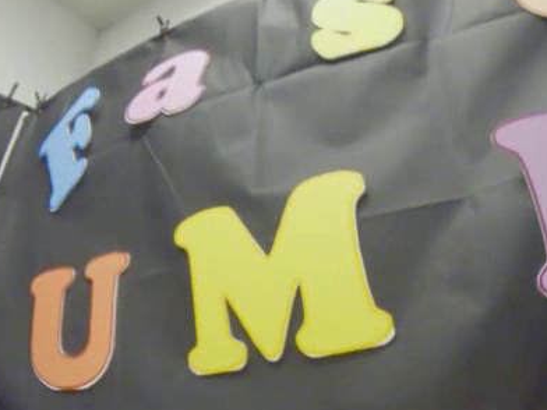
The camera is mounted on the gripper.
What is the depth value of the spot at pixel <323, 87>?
85.0 centimeters.
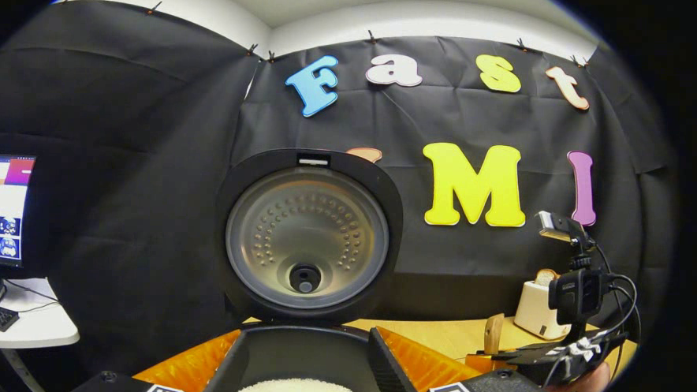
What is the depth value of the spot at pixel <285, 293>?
29.6 centimeters.
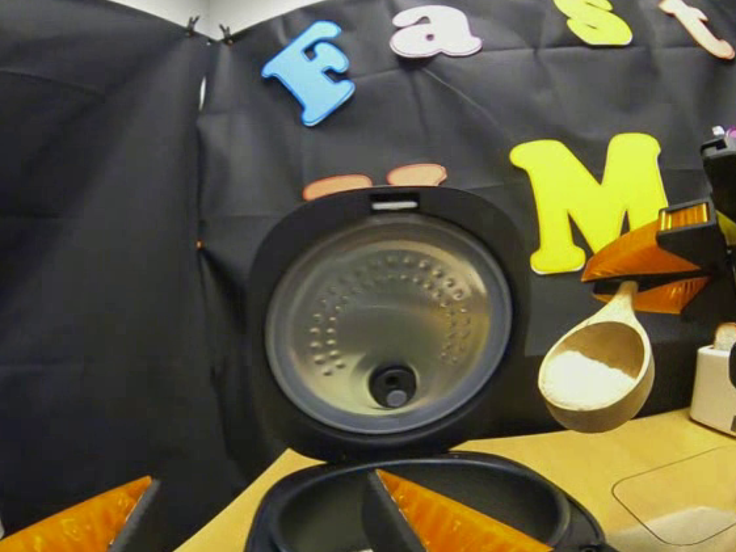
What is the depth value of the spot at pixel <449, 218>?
29.1 centimeters.
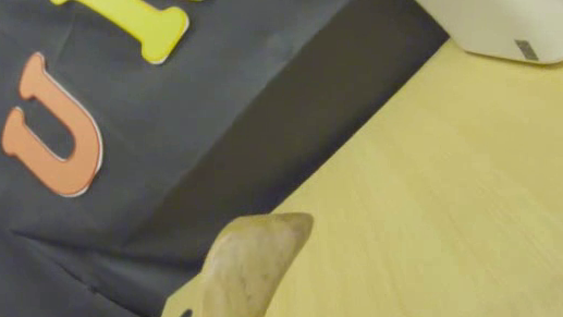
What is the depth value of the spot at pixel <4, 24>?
54.4 centimeters.
